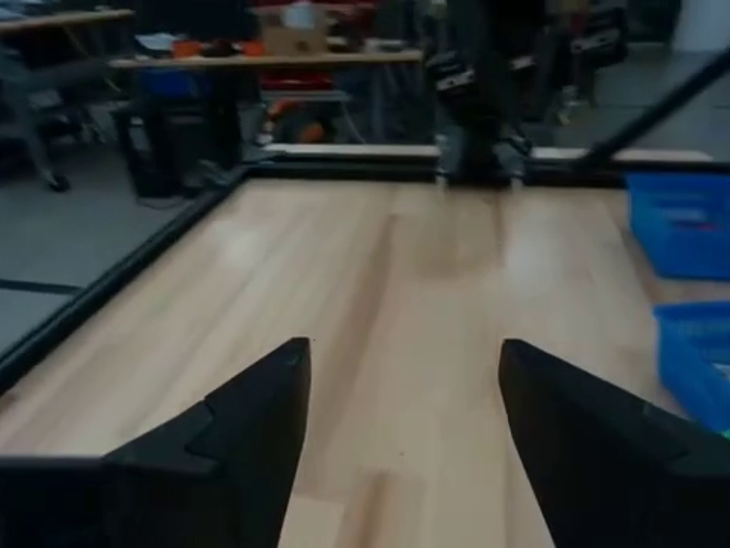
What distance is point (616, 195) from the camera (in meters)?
0.67

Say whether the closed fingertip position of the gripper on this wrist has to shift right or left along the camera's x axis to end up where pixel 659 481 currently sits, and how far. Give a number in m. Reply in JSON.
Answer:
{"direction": "right", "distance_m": 0.025}

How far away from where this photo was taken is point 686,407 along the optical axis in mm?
332

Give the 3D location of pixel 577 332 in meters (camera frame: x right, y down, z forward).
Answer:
(0.181, 0.050, 0.419)

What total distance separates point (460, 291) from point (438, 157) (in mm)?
350

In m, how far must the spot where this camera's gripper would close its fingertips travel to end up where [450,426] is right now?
0.25

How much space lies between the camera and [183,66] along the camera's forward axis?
9.380 ft

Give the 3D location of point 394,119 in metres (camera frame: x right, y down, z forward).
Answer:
(0.189, -0.986, 3.158)

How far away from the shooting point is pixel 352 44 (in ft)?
9.15

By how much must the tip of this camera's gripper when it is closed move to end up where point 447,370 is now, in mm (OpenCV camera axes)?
(55, 56, 277)

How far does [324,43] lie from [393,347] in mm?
2579

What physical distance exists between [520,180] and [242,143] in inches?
107.12

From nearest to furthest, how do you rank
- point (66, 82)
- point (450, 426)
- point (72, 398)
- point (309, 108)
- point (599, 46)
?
point (450, 426)
point (72, 398)
point (599, 46)
point (309, 108)
point (66, 82)

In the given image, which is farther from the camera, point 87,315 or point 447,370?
point 87,315

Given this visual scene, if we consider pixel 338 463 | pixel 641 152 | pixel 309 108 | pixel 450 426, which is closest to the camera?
pixel 338 463

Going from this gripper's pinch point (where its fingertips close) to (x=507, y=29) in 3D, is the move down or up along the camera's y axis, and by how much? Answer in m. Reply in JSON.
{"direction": "up", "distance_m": 0.254}

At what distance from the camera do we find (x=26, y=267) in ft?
7.58

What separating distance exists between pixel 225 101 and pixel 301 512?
3.10 m

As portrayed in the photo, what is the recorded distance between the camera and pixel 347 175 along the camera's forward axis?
2.515 feet

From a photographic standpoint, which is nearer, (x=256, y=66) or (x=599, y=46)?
(x=599, y=46)

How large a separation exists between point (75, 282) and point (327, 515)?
2.25m

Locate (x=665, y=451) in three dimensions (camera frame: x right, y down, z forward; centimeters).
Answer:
(3.7, 2.2, 6.1)

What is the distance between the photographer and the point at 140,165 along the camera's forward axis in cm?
297.1

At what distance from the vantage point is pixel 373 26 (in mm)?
2907

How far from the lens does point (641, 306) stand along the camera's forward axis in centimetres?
44.5

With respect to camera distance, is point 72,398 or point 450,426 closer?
point 450,426

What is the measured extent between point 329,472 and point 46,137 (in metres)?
4.24
